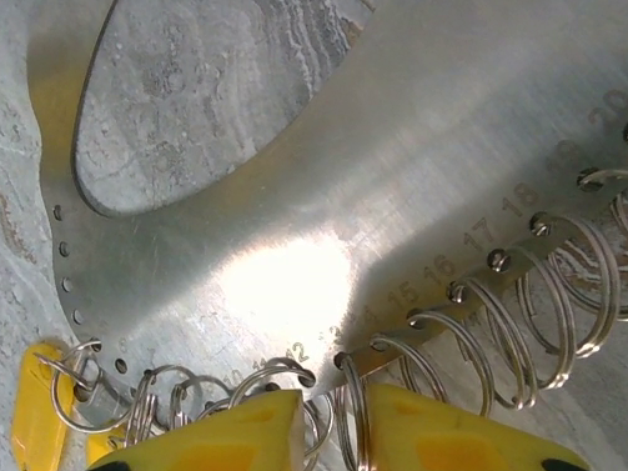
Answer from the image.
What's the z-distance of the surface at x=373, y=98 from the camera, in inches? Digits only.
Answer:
3.6
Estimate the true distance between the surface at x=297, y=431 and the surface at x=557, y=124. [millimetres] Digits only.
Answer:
69
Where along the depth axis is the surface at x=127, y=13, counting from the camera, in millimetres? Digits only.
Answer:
110
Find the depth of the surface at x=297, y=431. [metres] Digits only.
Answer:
0.086
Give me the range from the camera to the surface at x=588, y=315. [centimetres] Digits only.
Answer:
8.3
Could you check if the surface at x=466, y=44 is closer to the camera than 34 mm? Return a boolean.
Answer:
false
